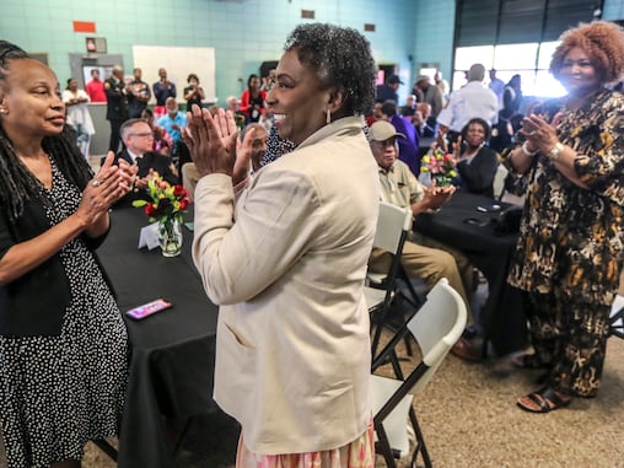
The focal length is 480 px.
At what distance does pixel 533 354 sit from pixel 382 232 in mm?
1065

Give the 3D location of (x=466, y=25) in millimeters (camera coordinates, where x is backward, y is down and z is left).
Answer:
(-11787, -5053, -3725)

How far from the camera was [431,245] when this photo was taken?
3056 mm

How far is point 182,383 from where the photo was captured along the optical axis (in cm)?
146

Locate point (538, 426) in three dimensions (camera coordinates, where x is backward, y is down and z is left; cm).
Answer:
(-219, 87, -102)

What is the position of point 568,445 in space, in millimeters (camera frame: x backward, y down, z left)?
(-2075, 895, -1084)

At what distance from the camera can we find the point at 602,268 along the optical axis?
2.05 metres

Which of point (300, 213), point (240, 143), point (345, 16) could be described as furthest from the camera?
point (345, 16)

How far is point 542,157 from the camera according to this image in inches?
85.5

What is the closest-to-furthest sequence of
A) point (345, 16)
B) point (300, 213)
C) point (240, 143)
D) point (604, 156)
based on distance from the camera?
point (300, 213), point (240, 143), point (604, 156), point (345, 16)

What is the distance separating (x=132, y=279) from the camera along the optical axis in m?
1.83

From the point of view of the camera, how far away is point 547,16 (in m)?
10.4

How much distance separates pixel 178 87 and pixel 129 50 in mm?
1122

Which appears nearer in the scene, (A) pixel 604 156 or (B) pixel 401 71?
(A) pixel 604 156

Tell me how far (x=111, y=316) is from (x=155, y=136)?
3.74 meters

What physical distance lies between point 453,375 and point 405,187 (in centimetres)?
121

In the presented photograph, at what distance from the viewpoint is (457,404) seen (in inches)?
92.1

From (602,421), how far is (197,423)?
6.03 feet

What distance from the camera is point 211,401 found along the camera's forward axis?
5.15 feet

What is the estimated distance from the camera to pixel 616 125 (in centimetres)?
192

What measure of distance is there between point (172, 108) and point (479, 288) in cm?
472

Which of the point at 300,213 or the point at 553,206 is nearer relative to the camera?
the point at 300,213

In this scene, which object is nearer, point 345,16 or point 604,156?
point 604,156
